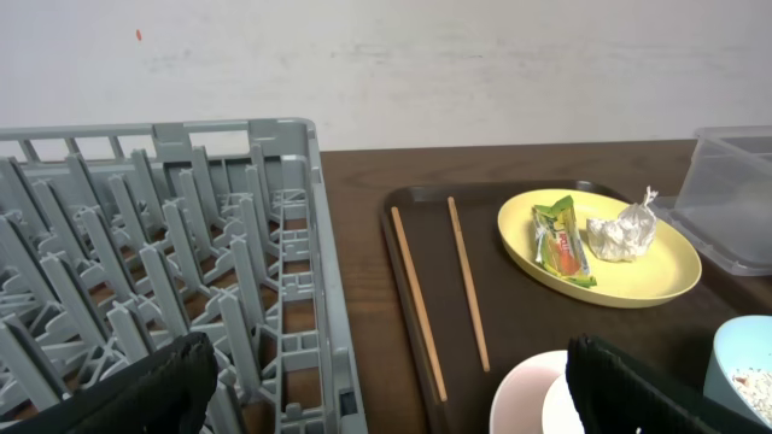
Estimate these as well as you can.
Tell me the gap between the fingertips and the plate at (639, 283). 13.4 in from the fingertips.
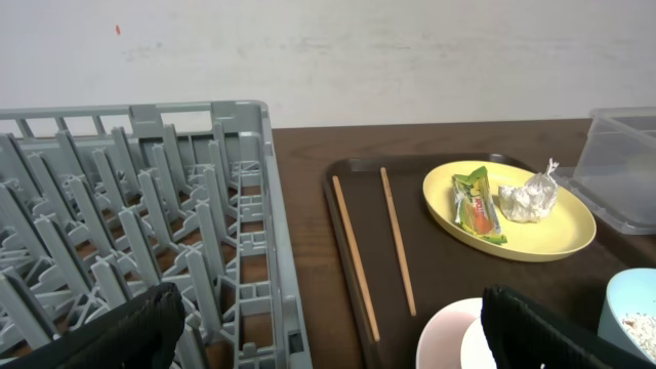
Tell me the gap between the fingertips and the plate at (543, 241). 13.4 in from the fingertips.
